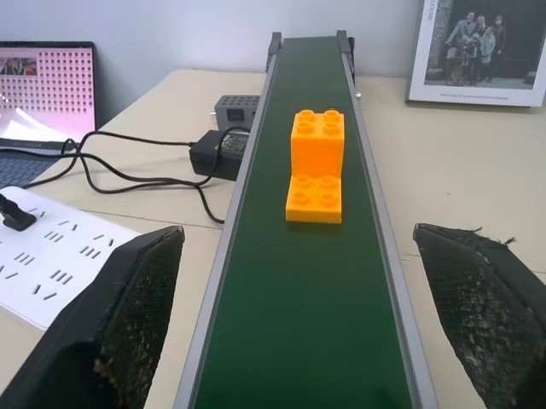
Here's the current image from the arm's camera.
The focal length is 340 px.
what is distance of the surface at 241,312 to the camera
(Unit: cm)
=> around 16.3 cm
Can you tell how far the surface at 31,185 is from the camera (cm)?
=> around 38.4 cm
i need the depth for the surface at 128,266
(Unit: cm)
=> around 7.0 cm
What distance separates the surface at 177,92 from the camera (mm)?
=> around 594 mm
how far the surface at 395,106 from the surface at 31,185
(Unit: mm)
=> around 493 mm
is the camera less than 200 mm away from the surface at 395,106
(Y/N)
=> N
